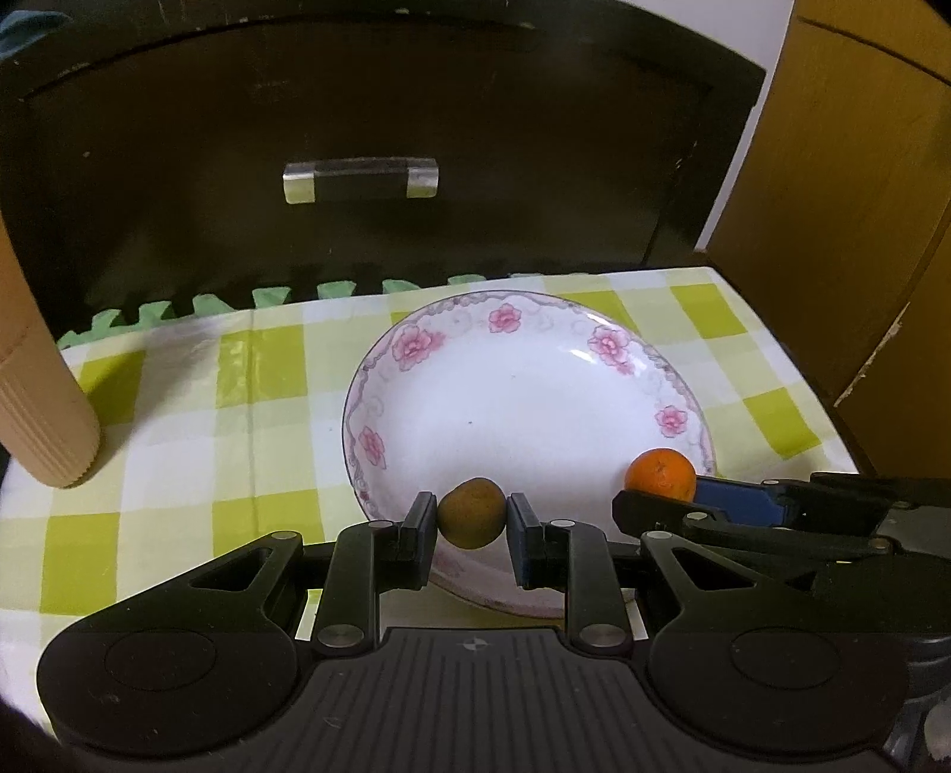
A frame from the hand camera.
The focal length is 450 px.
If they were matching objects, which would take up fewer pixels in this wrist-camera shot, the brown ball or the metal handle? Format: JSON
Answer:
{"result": "the metal handle"}
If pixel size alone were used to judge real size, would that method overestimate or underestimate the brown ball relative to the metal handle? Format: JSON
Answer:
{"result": "overestimate"}
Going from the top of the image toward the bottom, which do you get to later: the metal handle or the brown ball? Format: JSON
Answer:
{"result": "the brown ball"}
